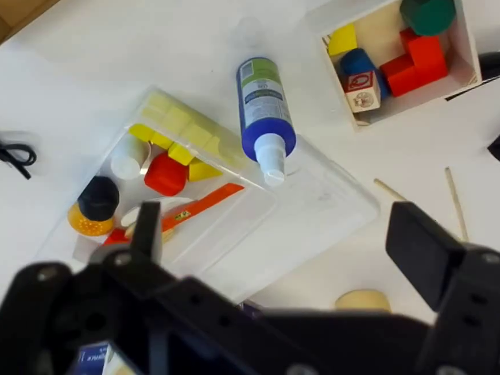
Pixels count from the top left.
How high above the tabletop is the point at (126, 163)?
6.1 cm

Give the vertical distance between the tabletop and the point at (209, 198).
2.5 cm

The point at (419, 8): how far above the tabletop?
3.8 cm

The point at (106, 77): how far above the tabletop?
0.0 cm

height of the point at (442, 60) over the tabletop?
3.0 cm

